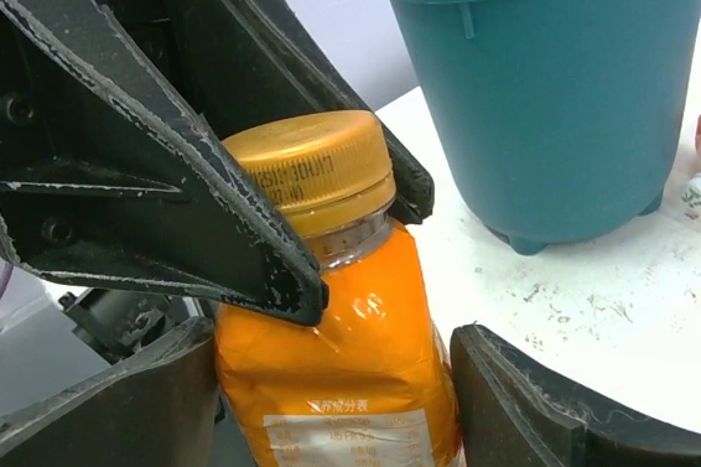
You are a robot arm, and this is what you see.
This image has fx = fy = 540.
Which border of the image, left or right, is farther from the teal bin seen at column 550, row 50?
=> left
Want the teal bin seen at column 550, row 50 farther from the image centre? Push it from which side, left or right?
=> left
